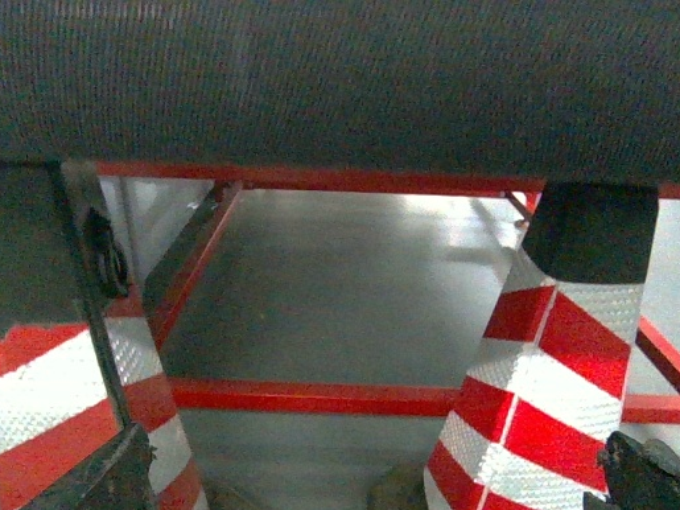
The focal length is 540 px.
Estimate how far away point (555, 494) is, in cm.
63.2
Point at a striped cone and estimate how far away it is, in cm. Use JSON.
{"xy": [510, 472], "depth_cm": 61.7}
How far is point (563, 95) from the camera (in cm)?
14.2
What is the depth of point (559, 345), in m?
0.553
